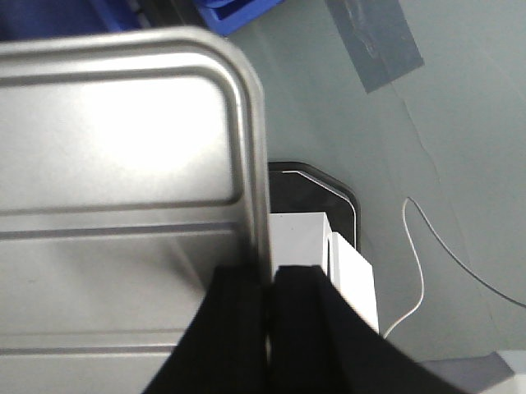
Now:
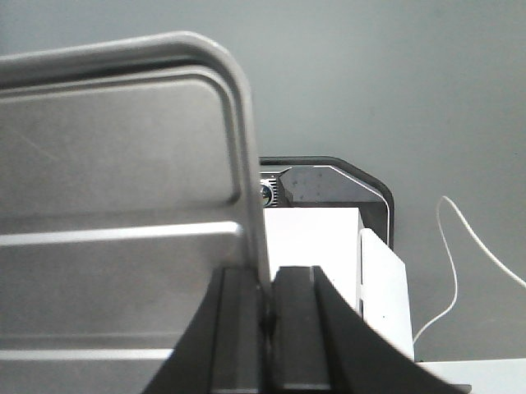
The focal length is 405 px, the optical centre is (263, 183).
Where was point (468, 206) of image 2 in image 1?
[430, 208]
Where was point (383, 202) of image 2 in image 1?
[350, 206]
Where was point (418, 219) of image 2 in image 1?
[384, 222]
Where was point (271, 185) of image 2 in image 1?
hidden
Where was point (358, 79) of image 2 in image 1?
[321, 85]
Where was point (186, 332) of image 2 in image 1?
on the gripper
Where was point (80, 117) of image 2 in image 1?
out of view
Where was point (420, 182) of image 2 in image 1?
[384, 186]
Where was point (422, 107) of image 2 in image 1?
[383, 112]
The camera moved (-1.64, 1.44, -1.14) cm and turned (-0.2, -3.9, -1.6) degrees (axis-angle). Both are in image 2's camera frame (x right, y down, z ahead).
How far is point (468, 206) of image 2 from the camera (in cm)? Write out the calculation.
Match in image 1: (430, 208)
Lens distortion: small
Corrected for the turn = (430, 208) rotated by (0.2, 3.9, 1.6) degrees = (462, 213)
Parallax in y = 213 - 206 = 7 px, too small to triangulate
Estimated depth ≈ 99.5 cm
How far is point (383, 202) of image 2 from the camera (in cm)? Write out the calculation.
Match in image 1: (350, 206)
Lens distortion: small
Corrected for the turn = (350, 206) rotated by (0.2, 3.9, 1.6) degrees = (379, 208)
Parallax in y = 208 - 202 = 6 px, too small to triangulate
Estimated depth ≈ 96.0 cm
